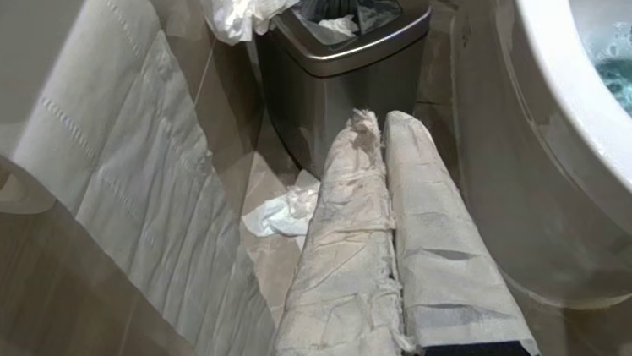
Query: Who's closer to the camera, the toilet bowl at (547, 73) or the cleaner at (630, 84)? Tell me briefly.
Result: The toilet bowl.
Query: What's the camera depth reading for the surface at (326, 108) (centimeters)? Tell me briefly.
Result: Looks like 67.8 centimetres.
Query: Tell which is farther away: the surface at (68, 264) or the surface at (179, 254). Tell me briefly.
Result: The surface at (68, 264) sits farther back.
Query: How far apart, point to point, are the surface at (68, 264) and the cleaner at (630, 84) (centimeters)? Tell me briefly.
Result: It comes to 65.5 centimetres.
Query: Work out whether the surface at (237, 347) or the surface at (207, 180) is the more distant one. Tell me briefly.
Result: The surface at (237, 347).
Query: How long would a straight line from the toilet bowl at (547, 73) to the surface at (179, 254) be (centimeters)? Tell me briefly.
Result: approx 31.0 centimetres
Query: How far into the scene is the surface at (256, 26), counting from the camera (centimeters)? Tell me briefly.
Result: Depth: 65.3 centimetres.
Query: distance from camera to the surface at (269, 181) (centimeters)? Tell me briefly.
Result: Close to 87.5 centimetres.
